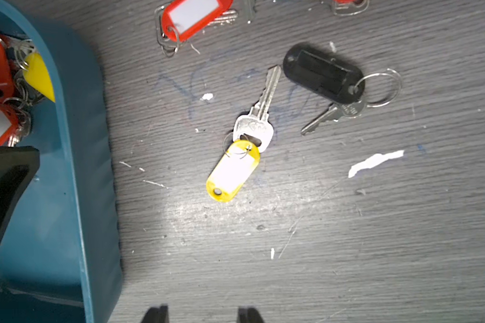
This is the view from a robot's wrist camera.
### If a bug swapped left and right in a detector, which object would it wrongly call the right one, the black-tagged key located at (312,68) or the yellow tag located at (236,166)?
the yellow tag

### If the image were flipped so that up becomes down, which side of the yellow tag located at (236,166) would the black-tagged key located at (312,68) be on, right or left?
right

